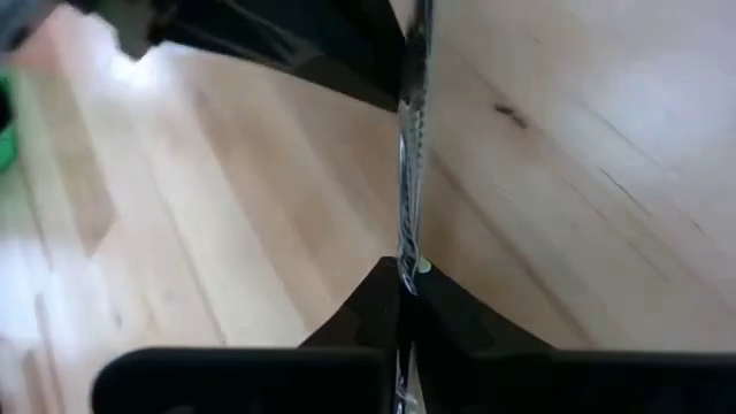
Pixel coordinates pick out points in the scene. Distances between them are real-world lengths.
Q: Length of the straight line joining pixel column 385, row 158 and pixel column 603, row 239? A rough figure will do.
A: 3 inches
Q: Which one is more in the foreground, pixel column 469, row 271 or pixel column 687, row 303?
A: pixel column 687, row 303
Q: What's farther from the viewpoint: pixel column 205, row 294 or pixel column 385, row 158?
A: pixel column 205, row 294
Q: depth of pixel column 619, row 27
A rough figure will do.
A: 4 inches
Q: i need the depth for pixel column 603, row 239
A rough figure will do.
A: 4 inches
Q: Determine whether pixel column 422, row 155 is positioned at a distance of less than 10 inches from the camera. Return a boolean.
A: true
